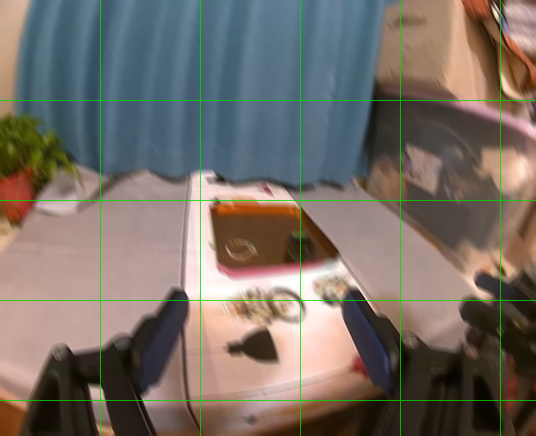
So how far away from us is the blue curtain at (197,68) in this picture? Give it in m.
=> 0.591 m
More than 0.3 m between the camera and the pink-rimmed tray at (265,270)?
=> yes
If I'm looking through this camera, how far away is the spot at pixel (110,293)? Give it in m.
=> 0.316 m
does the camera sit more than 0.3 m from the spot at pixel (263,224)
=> yes
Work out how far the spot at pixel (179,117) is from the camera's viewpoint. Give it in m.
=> 0.634 m
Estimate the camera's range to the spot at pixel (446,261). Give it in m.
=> 0.535 m
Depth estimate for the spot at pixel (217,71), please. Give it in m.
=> 0.630 m
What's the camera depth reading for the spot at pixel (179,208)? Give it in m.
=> 0.600 m
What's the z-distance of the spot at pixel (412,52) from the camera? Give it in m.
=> 0.481 m
